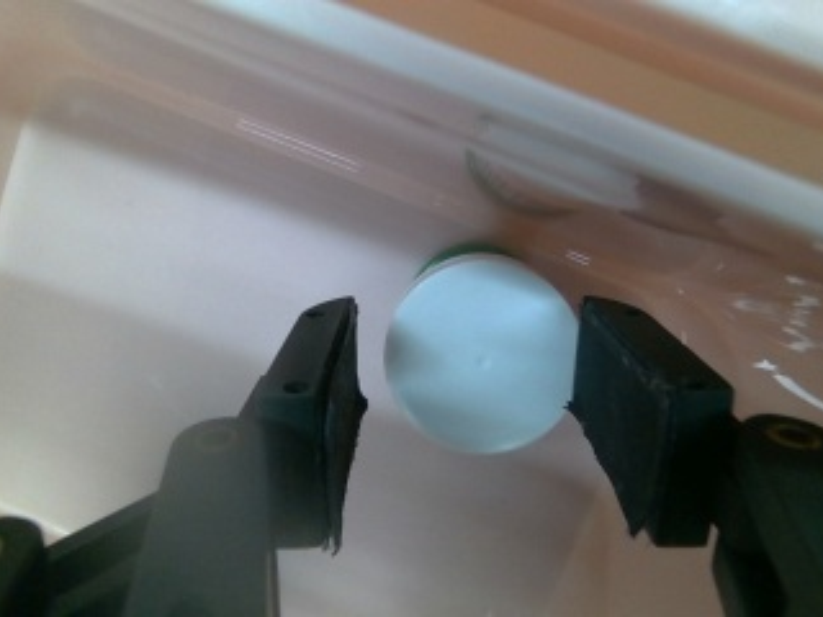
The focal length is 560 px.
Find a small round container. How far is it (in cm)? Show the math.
Position in the image: (484, 325)
Edges: (386, 344), (571, 360)
Span in the image = sqrt((571 - 386)^2 + (360 - 344)^2) = 186 px
True span: about 3.0 cm
Distance = focal length * true span / span in the image = 560 * 3.0 / 186 = 9.0 cm
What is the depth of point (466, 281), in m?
0.088
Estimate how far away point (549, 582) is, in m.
0.178
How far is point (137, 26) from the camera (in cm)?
16.1
